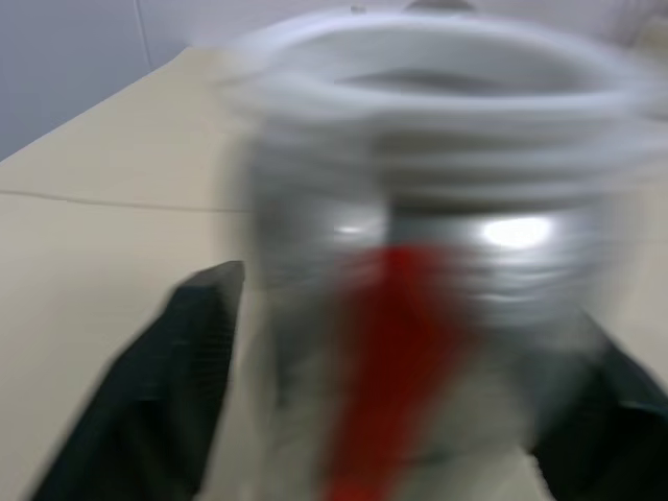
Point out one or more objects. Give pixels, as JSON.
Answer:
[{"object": "jar", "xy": [437, 252]}]

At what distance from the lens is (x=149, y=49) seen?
60.2 centimetres

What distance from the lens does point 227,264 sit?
3.42 inches

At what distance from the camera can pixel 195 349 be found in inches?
2.59

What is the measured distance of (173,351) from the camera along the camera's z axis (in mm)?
62
